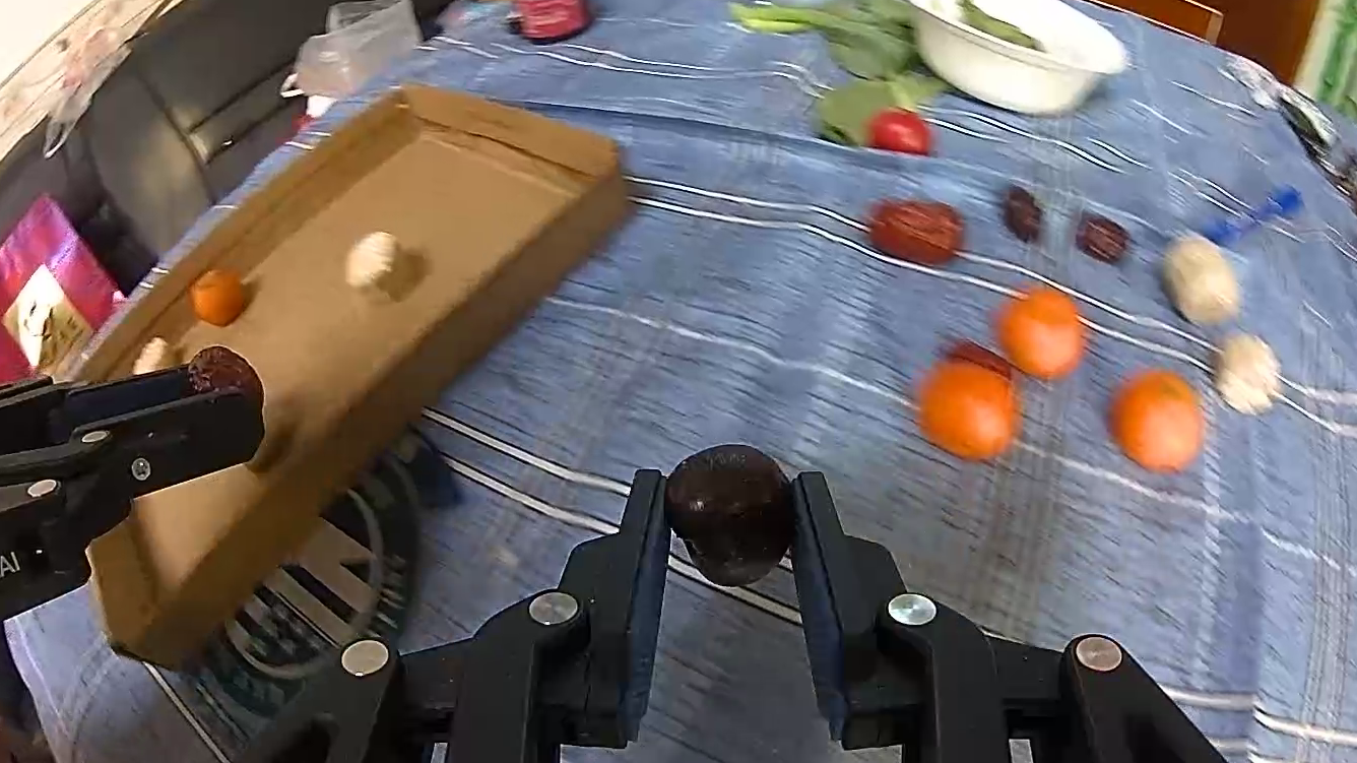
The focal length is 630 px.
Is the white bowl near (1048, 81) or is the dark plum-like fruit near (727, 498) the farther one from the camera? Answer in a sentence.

Of the white bowl near (1048, 81) and the dark plum-like fruit near (727, 498), the one farther from the camera is the white bowl.

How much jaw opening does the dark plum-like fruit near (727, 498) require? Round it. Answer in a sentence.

The breadth of the dark plum-like fruit near (727, 498) is about 2 cm.

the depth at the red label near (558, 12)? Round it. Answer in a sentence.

In this image, the depth of the red label near (558, 12) is roughly 43 cm.

